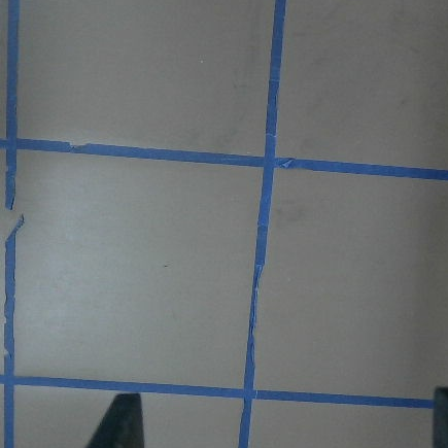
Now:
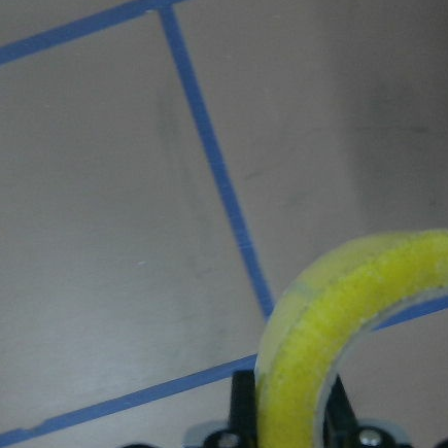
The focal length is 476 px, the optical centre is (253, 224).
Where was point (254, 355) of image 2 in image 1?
[247, 156]
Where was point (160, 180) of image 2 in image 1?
[237, 10]
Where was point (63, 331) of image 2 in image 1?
[128, 85]
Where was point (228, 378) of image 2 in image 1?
[222, 165]
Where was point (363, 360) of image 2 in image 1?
[317, 190]
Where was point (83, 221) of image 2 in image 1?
[175, 15]
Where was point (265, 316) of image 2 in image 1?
[267, 133]
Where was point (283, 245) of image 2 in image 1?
[298, 89]
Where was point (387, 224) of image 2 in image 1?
[370, 104]
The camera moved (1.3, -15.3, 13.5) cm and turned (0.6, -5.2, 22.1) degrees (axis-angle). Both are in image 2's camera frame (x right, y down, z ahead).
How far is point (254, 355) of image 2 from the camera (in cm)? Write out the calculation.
In image 1: (247, 156)
Lens distortion: small
With the camera's turn undone = (247, 156) rotated by (-0.6, 5.2, -22.1) degrees = (265, 160)
Parallax in y = 160 − 355 = -195 px
Pixels from centre = 160 − 224 = -64 px
Depth = (focal length × move down − pixels from centre × move ahead) ÷ parallax = (476 × (-15.3) − (-64) × 13.5) ÷ (-195) = (-7282.8 − (-864)) ÷ (-195) = -6418.8 ÷ (-195) = 32.9 cm
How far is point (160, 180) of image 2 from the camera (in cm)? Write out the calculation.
In image 1: (237, 10)
Lens distortion: small
With the camera's turn undone = (237, 10) rotated by (-0.6, 5.2, -22.1) degrees = (202, 31)
Parallax in y = 31 − 180 = -149 px
Pixels from centre = 31 − 224 = -193 px
Depth = (focal length × move down − pixels from centre × move ahead) ÷ parallax = (476 × (-15.3) − (-193) × 13.5) ÷ (-149) = (-7282.8 − (-2605.5)) ÷ (-149) = -4677.3 ÷ (-149) = 31.4 cm
